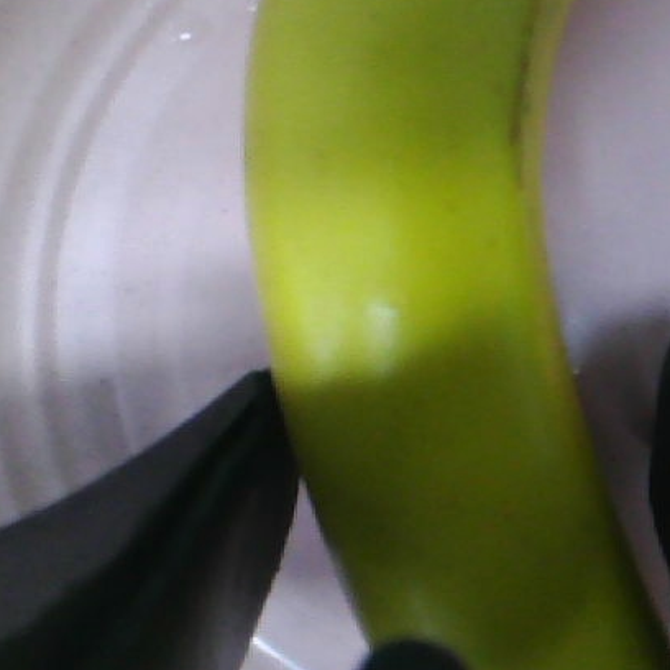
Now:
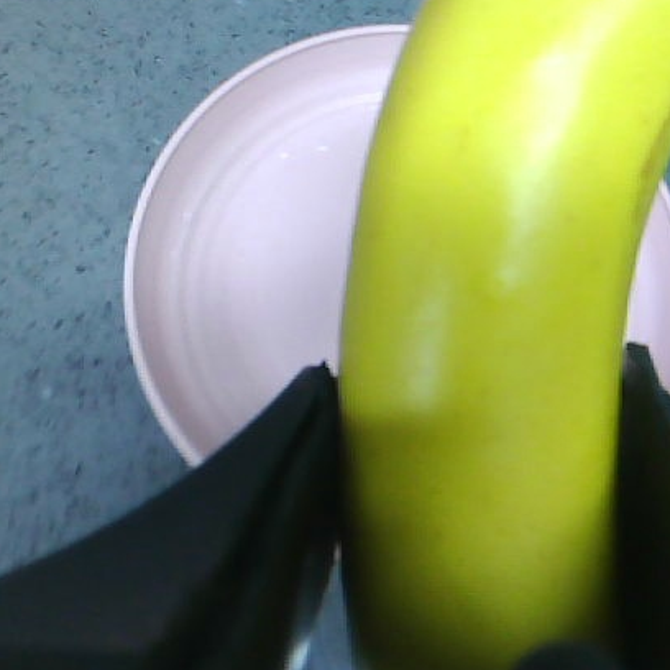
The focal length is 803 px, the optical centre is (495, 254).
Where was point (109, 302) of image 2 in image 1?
out of view
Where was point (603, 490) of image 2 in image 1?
moved
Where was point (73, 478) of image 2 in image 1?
out of view
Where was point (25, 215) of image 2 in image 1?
out of view
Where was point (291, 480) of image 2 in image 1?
on the gripper
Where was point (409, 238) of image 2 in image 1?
moved
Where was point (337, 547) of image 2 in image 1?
on the gripper
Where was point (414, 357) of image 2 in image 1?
moved
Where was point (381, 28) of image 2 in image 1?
out of view
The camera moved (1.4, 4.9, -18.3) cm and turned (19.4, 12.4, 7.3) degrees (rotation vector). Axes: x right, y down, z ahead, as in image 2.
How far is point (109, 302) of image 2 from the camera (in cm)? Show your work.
Same point in image 1: out of view, so can't triangulate
Depth ≈ 28.1 cm
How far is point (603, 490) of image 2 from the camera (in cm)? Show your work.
Same point in image 1: it moved, so can't triangulate
Depth ≈ 10.6 cm
